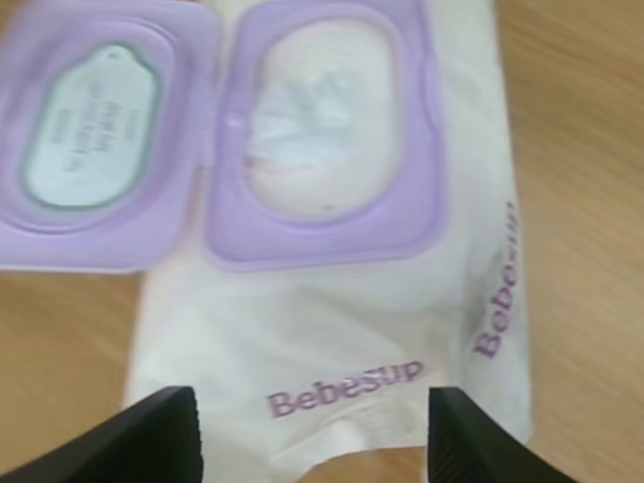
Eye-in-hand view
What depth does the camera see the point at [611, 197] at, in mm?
about 251 mm
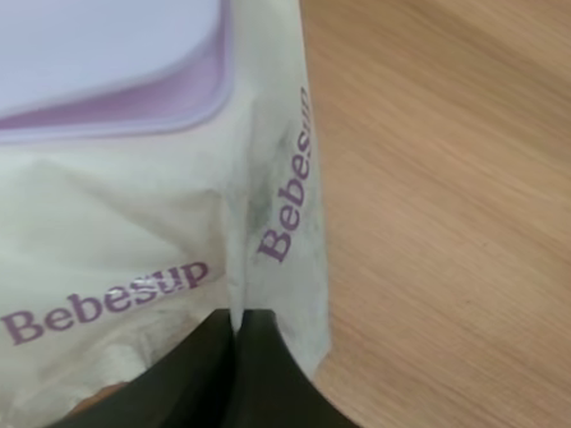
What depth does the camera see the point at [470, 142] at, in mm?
about 236 mm
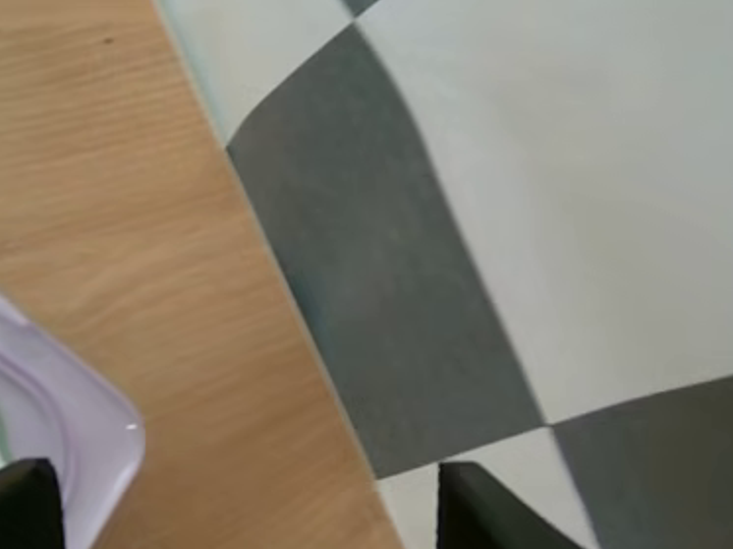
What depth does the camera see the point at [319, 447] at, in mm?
about 296 mm
